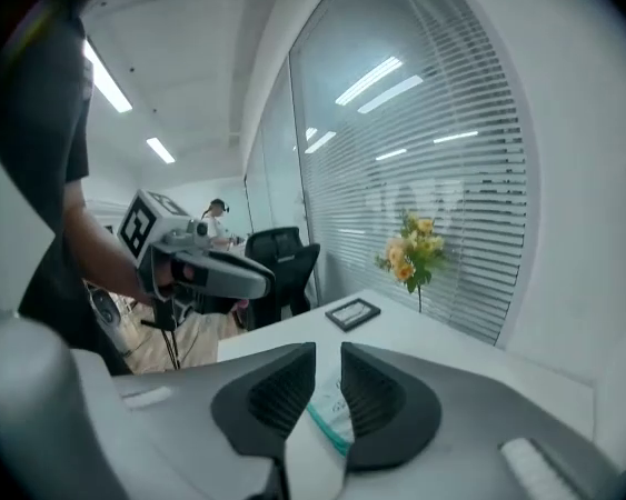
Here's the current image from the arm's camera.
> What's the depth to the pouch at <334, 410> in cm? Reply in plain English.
The estimated depth of the pouch at <334, 410> from the camera is 23.2 centimetres.
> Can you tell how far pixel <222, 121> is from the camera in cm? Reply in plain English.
From the look of it, pixel <222, 121> is 335.9 centimetres from the camera.
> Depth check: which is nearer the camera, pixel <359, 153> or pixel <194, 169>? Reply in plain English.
Of pixel <359, 153> and pixel <194, 169>, nearest the camera position is pixel <359, 153>.
